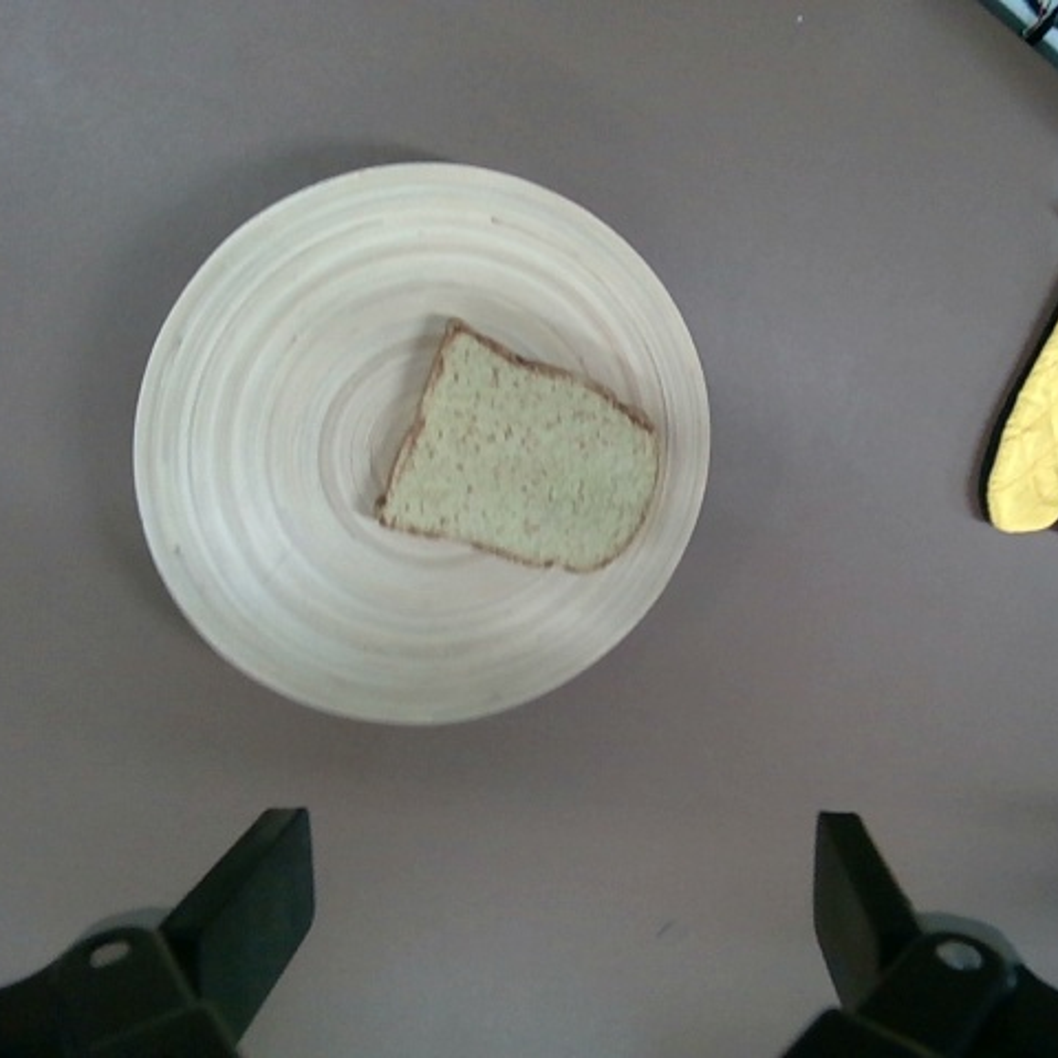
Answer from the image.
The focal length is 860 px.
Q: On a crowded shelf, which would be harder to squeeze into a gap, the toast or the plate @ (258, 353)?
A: The plate.
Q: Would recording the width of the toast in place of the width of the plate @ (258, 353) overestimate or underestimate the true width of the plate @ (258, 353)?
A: Underestimate.
